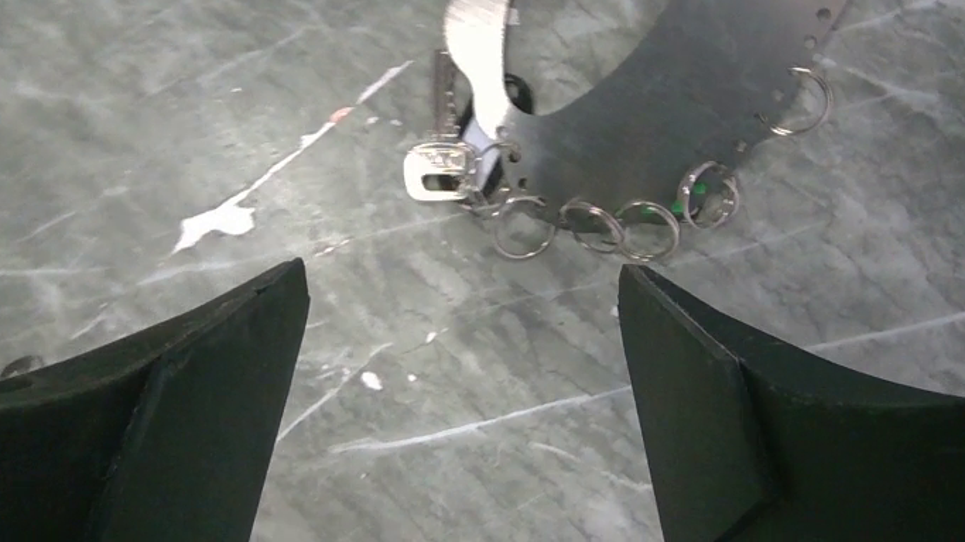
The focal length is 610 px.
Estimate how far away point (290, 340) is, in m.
0.135
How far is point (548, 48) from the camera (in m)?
0.214
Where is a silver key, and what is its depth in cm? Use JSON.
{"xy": [437, 168], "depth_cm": 22.0}
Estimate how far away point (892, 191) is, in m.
0.207
